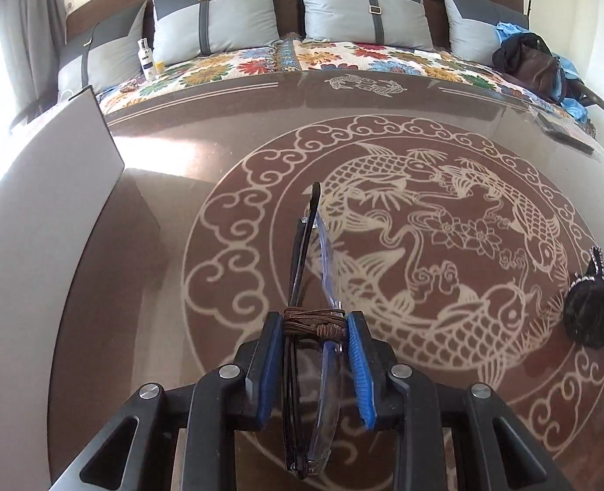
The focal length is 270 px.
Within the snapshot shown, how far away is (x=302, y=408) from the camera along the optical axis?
0.105 meters

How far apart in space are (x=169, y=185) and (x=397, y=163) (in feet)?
0.631

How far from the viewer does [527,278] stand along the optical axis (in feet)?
0.439

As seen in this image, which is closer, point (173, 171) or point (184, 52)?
point (173, 171)

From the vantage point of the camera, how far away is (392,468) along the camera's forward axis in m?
0.083

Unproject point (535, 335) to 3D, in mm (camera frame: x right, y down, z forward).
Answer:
(142, 54, 110)

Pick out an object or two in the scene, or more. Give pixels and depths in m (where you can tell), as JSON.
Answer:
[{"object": "table", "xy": [515, 159], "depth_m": 0.219}, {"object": "tied glasses", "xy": [310, 295]}]

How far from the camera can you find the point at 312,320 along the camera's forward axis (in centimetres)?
11.9

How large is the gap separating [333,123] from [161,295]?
0.721ft

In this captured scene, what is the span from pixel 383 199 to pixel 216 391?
15.9cm

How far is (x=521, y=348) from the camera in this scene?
0.108 m

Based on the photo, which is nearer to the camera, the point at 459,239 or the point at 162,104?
the point at 459,239

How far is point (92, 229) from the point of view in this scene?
0.596 ft

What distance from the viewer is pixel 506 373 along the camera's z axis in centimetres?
10.1

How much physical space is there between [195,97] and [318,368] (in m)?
0.394

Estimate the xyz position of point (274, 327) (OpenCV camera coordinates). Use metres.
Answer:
(-0.011, 0.031, 0.098)

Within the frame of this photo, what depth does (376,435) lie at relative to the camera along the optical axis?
0.094 m

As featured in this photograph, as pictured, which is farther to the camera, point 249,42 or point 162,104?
point 249,42
